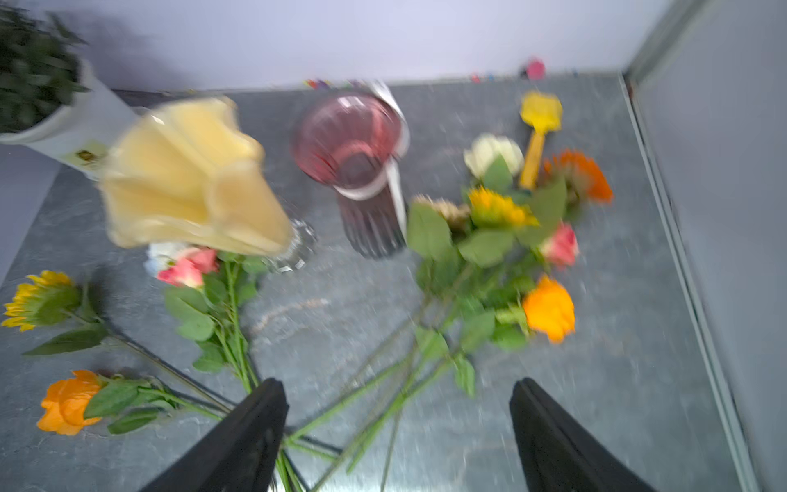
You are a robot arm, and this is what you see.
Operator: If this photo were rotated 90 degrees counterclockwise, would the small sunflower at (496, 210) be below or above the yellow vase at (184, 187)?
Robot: Above
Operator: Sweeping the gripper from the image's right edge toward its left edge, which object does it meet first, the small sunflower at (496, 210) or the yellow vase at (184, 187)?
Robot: The small sunflower
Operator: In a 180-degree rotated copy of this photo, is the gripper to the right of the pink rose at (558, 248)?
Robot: Yes
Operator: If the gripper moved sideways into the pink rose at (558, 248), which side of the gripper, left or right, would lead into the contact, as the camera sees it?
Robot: Right
